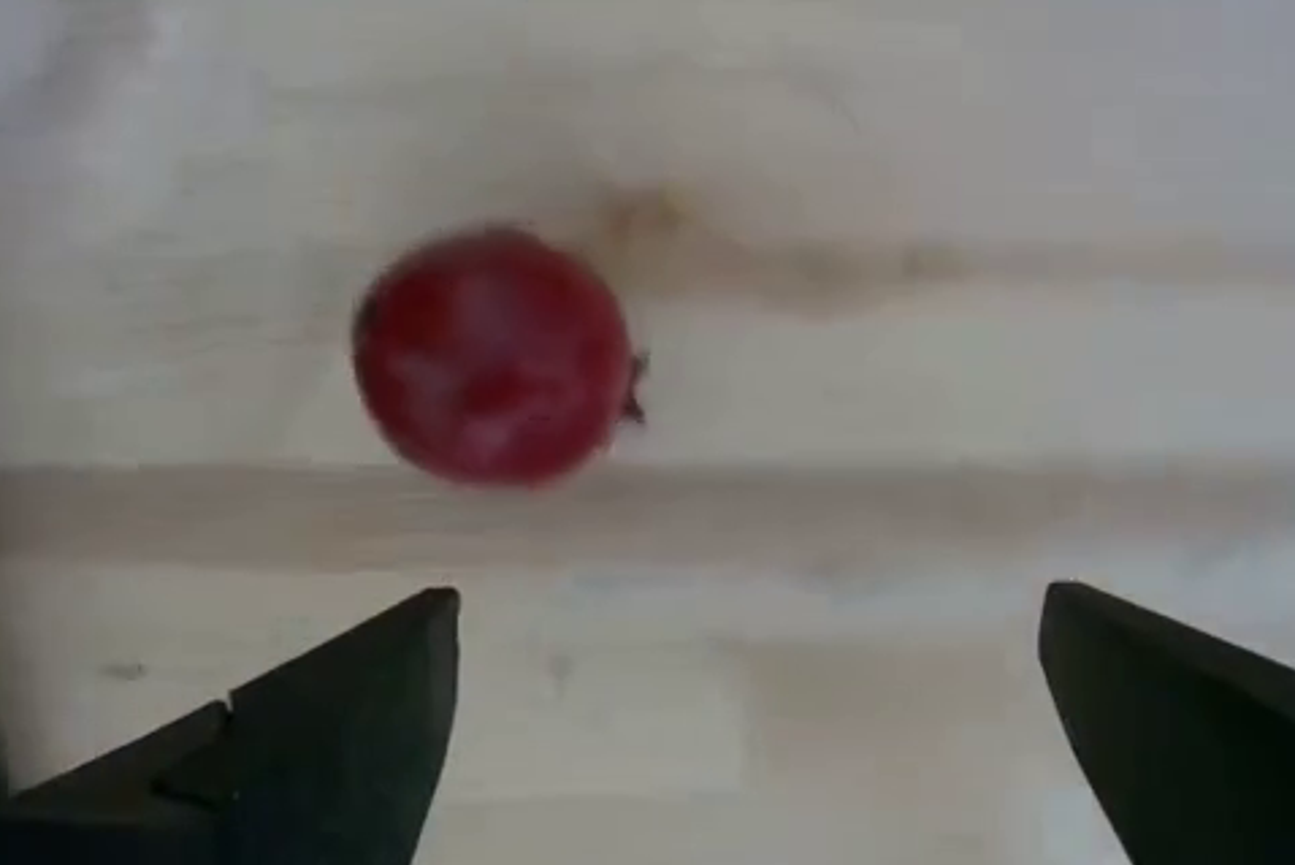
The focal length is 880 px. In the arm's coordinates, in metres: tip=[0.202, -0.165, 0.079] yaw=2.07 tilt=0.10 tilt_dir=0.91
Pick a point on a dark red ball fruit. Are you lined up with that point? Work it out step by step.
Dark red ball fruit: pixel (491, 345)
Where the gripper would land: (695, 368)
Gap right in the picture ≈ -0.036 m
Gap up in the picture ≈ 0.019 m
Picture right, in the arm's axes = (cos(yaw), sin(yaw)) = (cos(2.07), sin(2.07)) = (-0.479, 0.878)
Picture up, in the arm's axes = (-sin(yaw), cos(yaw)) = (-0.878, -0.479)
Move = gap right × picture right + gap up × picture up = -0.036 × (-0.479, 0.878) + 0.019 × (-0.878, -0.479) = (0.001, -0.041) m
New position = tip + move = (0.202, -0.165) + (0.001, -0.041) = (0.203, -0.206) m
Length of the move = √(0.001² + (-0.041)²) = 0.041 m
Lined up (within 0.02 m)? 0.041 ≥ 0.02, so no
